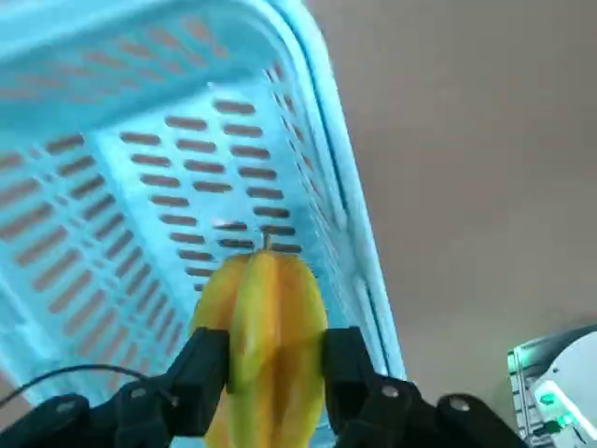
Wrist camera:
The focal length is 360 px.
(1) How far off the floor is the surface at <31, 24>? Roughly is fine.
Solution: It's 7 inches up.
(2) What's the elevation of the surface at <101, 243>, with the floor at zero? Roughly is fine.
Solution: Its height is 3 inches.
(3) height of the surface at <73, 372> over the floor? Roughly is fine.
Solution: Its height is 6 inches.
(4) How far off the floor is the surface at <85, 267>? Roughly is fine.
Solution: Its height is 4 inches.
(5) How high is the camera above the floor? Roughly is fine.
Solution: The camera is at 14 inches.
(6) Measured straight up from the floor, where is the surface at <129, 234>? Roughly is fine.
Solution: Its height is 1 inch.
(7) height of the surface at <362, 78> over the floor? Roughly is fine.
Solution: It's 0 inches up.
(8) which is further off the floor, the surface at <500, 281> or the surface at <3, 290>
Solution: It's the surface at <3, 290>.
